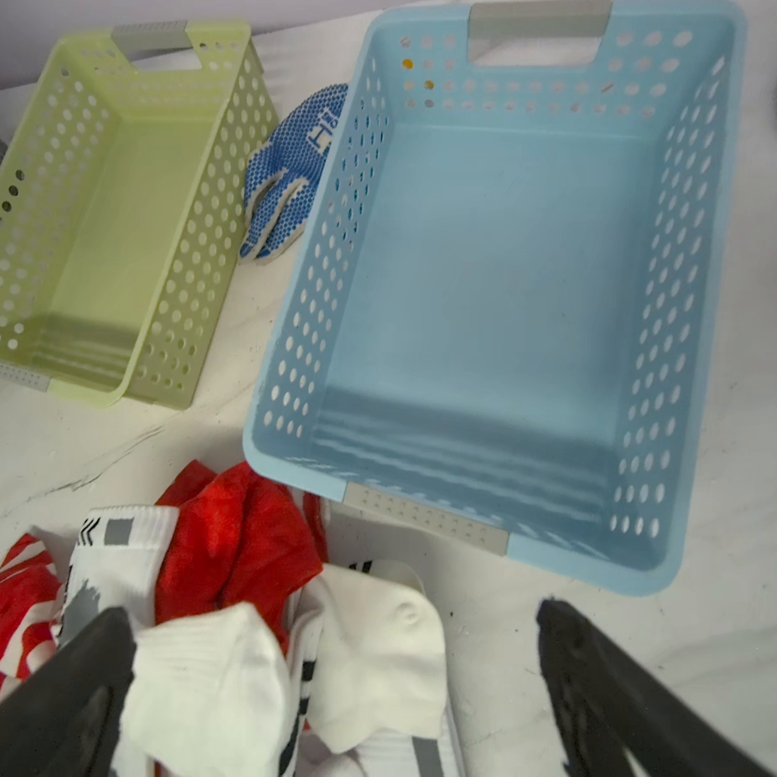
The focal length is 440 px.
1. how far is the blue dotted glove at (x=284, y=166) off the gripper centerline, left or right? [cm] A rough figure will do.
left 4
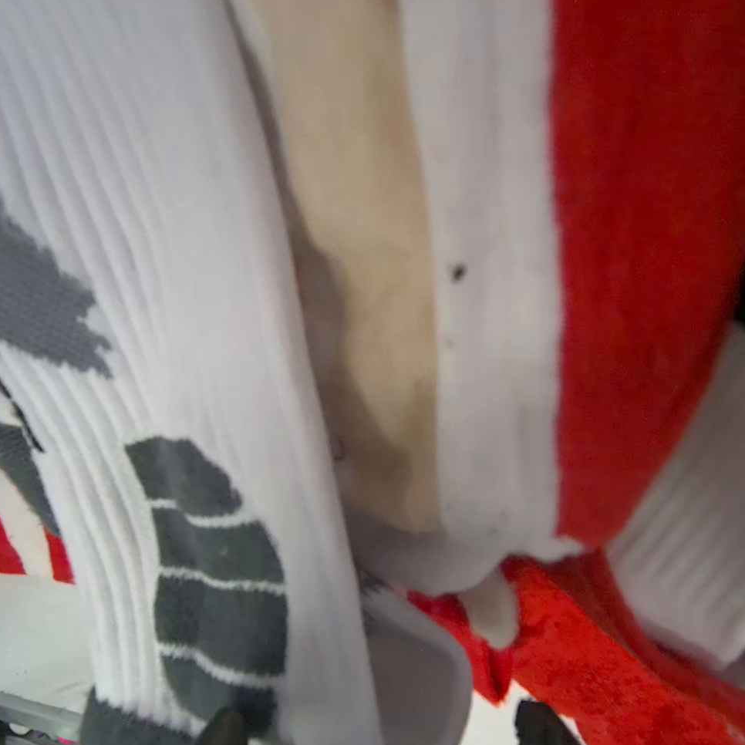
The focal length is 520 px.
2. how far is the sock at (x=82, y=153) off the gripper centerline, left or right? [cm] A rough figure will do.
left 5
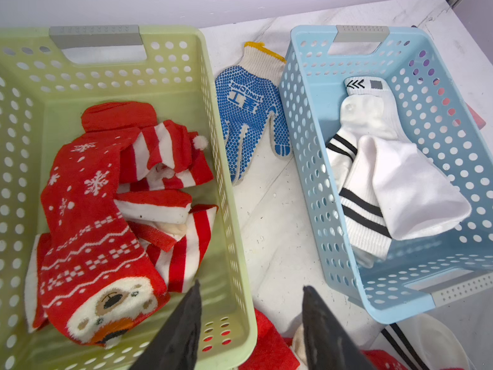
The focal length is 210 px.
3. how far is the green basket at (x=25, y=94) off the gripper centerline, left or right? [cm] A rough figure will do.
left 25
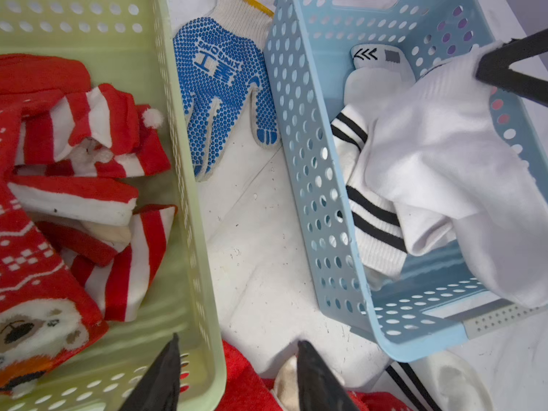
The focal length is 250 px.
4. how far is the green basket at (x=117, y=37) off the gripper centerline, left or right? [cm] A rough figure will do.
left 12
